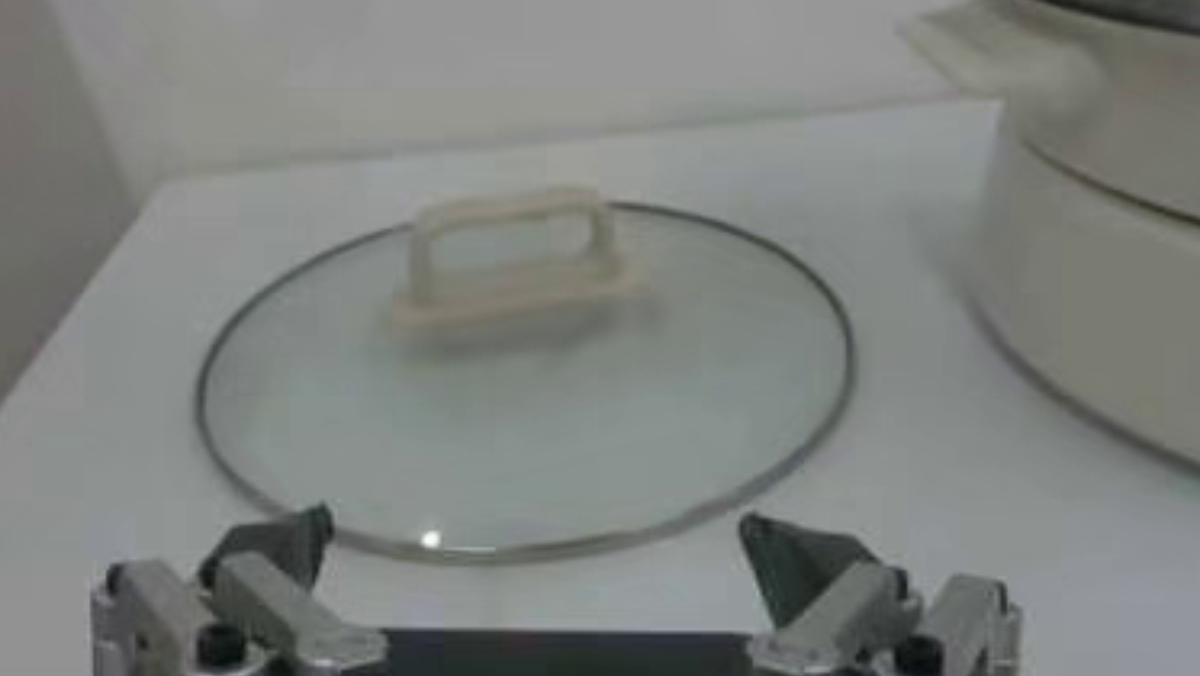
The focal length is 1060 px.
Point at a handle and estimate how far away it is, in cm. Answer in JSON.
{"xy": [448, 297], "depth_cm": 45.0}
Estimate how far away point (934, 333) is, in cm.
43.8
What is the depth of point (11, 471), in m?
0.414
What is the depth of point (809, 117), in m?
0.692
